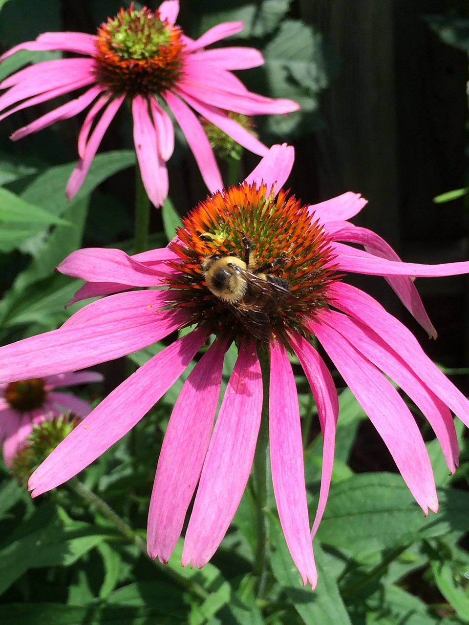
**camera to the flower stem at (262, 481) longer than camera to the drooping pink petal at (289, 462)? Answer yes or no.**
yes

**camera to the bumblebee longer than camera to the partially visible flower at (224, 139)? Answer yes or no.**
no

**camera to the flower center disc at (251, 262) longer than camera to the green leaf at (170, 218)? Answer yes or no.**
no

**camera to the point at (247, 251) longer than camera to the point at (314, 56)? Answer yes or no.**
no

**camera to the point at (176, 177) longer than camera to the point at (316, 232)? Answer yes or no.**
yes

**Checking: how far is the green leaf at (170, 218) from the flower stem at (262, 481)? [cm]**
I'd say 8.0 centimetres.

